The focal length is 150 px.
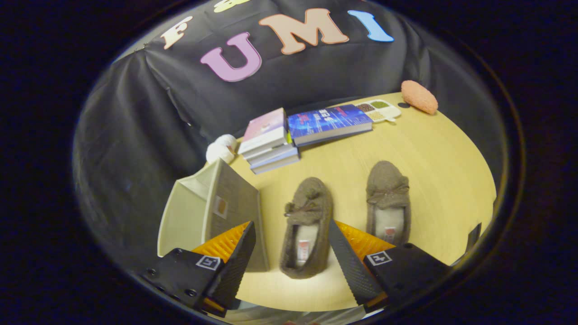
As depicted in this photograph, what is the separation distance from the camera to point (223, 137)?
2.060 feet

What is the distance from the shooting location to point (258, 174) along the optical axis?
1.571 feet

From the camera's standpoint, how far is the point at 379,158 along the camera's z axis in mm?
337

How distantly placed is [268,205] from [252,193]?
0.182ft

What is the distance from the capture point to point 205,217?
0.611ft

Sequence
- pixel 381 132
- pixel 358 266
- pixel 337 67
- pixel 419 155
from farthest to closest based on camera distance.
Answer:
1. pixel 337 67
2. pixel 381 132
3. pixel 419 155
4. pixel 358 266

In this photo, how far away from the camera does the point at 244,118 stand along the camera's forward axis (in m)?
0.807

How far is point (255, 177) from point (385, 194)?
0.389 m

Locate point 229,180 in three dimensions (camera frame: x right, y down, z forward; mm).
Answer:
(-133, 30, 294)

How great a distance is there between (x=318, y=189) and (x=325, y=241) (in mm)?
107

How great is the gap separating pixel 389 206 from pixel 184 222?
48.4 cm

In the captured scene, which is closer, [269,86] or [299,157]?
[299,157]

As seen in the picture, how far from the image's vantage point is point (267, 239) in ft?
1.006

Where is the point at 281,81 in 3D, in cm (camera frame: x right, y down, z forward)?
(-5.6, -49.9, 62.2)

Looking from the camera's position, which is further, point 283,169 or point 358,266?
point 283,169

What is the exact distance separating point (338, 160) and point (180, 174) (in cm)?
87.1

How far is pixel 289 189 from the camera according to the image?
387mm

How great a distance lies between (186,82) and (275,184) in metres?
0.859

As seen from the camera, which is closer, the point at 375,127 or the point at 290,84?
the point at 375,127

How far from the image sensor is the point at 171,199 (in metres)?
0.306

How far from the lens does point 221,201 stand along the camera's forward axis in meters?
0.242

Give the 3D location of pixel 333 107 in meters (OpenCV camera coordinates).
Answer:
(0.161, -0.269, 0.515)

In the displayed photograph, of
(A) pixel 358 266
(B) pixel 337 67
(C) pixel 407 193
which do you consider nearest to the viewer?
(A) pixel 358 266
